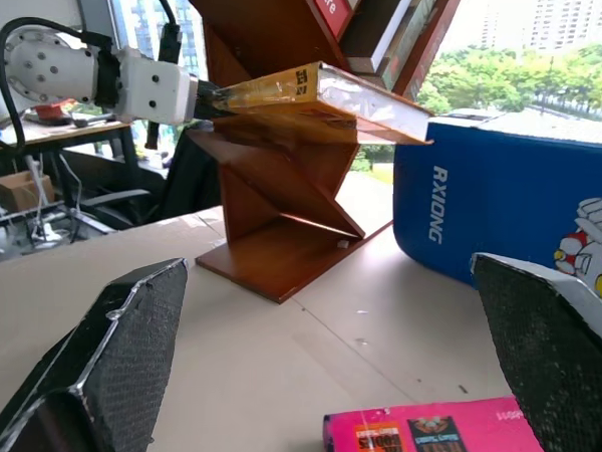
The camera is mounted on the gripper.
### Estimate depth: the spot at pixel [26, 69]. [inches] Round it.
12 in

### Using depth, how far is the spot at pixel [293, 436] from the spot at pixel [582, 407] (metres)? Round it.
0.27 m

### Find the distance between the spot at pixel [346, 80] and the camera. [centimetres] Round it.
28 cm

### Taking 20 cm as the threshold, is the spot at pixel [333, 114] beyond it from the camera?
yes

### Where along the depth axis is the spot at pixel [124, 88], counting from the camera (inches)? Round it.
13 in

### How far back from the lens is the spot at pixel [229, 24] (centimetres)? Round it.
47 cm

